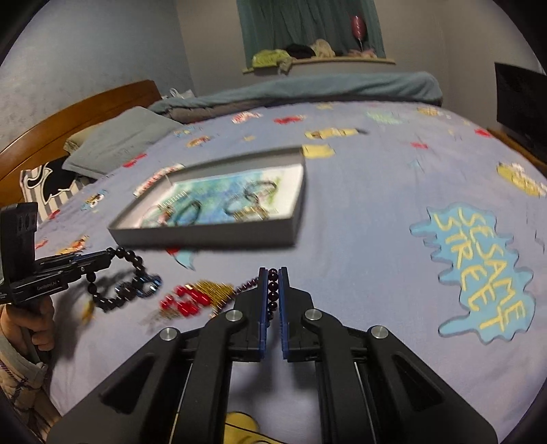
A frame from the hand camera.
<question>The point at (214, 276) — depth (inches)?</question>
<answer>7.4</answer>
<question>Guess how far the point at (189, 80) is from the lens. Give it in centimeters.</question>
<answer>193.0</answer>
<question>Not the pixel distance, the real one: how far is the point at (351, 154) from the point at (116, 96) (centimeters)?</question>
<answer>173.6</answer>
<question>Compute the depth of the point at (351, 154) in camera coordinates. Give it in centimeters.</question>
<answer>34.2</answer>
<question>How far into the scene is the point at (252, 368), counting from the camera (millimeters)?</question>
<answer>114</answer>
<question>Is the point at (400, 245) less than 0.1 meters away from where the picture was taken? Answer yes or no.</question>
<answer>no</answer>
